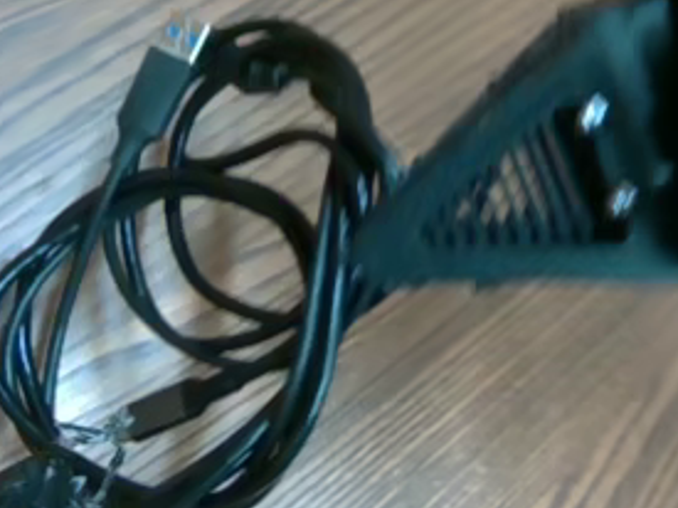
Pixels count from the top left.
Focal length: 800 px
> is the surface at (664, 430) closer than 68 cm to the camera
yes
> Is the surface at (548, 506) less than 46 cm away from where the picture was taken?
yes
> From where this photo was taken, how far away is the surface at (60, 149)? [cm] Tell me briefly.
Around 32.1 cm.
